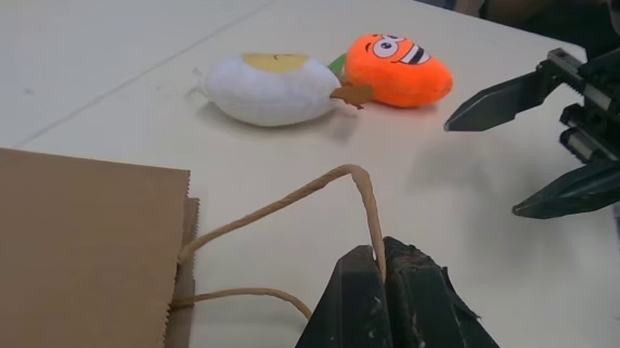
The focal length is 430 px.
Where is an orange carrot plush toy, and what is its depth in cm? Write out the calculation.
Location: (405, 77)
Edges: (353, 43), (438, 100)
Size in pixels = √((438 − 353)² + (100 − 43)²) = 102 px
Actual size ≈ 8.7 cm
Depth = focal length × actual size / size in pixels = 430 × 8.7 / 102 = 36.7 cm
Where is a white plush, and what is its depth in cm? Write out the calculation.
Location: (261, 98)
Edges: (204, 88), (329, 94)
Size in pixels = √((329 − 204)² + (94 − 88)²) = 125 px
Actual size ≈ 9.0 cm
Depth = focal length × actual size / size in pixels = 430 × 9.0 / 125 = 31.0 cm
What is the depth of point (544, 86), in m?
0.268
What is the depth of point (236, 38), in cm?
42.8
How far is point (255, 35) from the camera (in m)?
0.446
